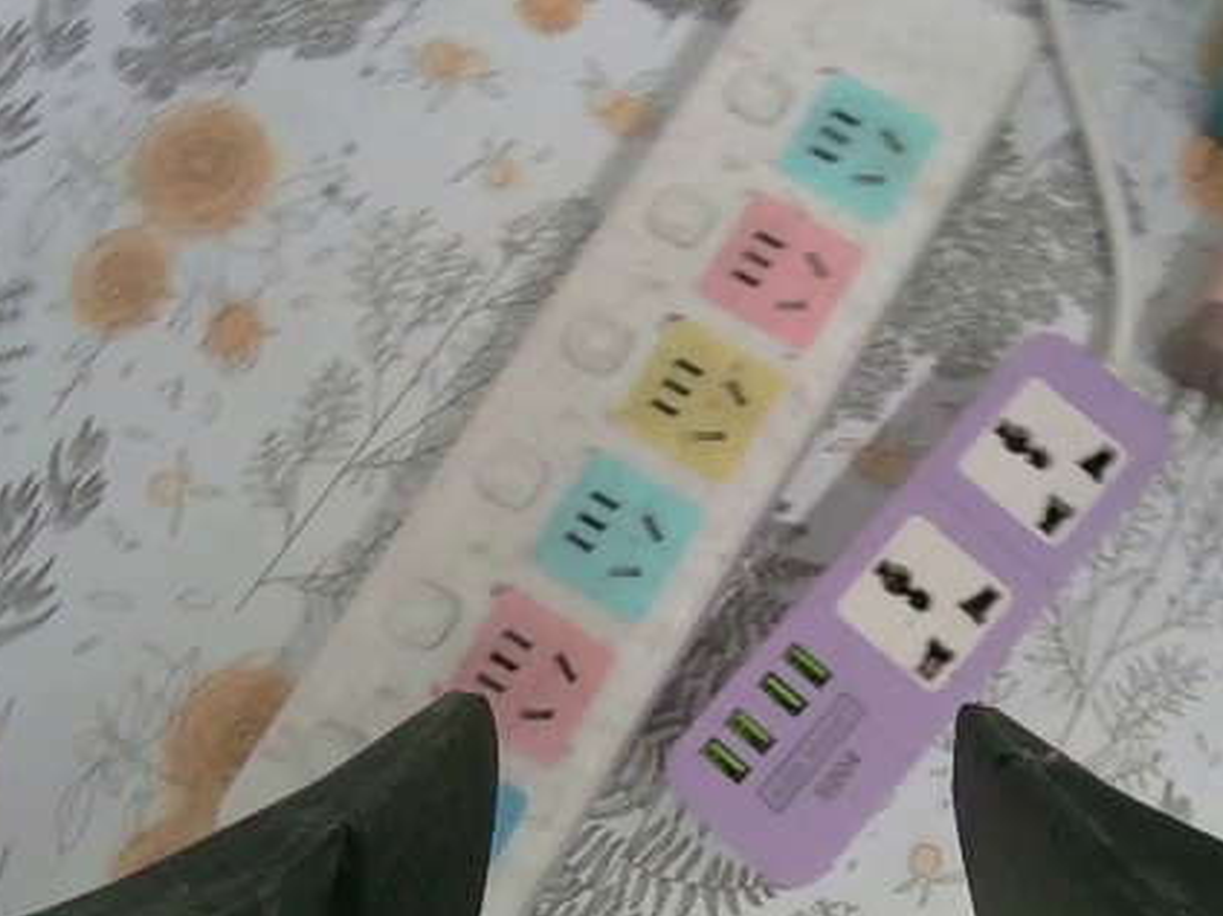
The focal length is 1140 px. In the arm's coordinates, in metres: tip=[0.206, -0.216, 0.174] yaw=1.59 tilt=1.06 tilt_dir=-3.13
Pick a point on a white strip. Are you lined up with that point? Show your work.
White strip: pixel (665, 404)
Spot straight below the gripper: (719, 758)
Offset right in the image ≈ -0.014 m
Offset up in the image ≈ 0.090 m
Image right, in the arm's axes = (cos(yaw), sin(yaw)) = (cos(1.59), sin(1.59)) = (-0.019, 1.000)
Image up, in the arm's axes = (-sin(yaw), cos(yaw)) = (-1.000, -0.019)
Move = offset right × image right + offset up × image up = -0.014 × (-0.019, 1.000) + 0.090 × (-1.000, -0.019) = (-0.090, -0.016) m
New position = tip + move = (0.206, -0.216) + (-0.090, -0.016) = (0.116, -0.232) m
Distance to move = √((-0.090)² + (-0.016)²) = 0.091 m
Lined up (within 0.02 m)? 0.091 ≥ 0.02, so no
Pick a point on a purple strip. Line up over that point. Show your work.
Purple strip: pixel (940, 589)
Spot straight below the gripper: (719, 758)
Offset right in the image ≈ 0.056 m
Offset up in the image ≈ 0.042 m
Image right, in the arm's axes = (cos(yaw), sin(yaw)) = (cos(1.59), sin(1.59)) = (-0.019, 1.000)
Image up, in the arm's axes = (-sin(yaw), cos(yaw)) = (-1.000, -0.019)
Move = offset right × image right + offset up × image up = 0.056 × (-0.019, 1.000) + 0.042 × (-1.000, -0.019) = (-0.043, 0.055) m
New position = tip + move = (0.206, -0.216) + (-0.043, 0.055) = (0.163, -0.161) m
Distance to move = √((-0.043)² + 0.055²) = 0.070 m
Lined up before moving (within 0.02 m)? 0.070 ≥ 0.02, so no
